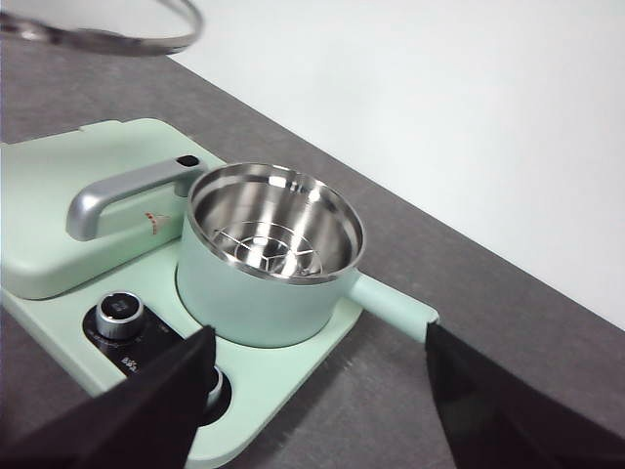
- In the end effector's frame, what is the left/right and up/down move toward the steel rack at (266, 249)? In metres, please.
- 0.052 metres left; 0.094 metres down
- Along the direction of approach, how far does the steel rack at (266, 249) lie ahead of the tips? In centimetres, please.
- 28.0 centimetres
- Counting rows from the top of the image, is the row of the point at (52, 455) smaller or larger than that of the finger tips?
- larger
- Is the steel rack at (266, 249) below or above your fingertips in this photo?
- above
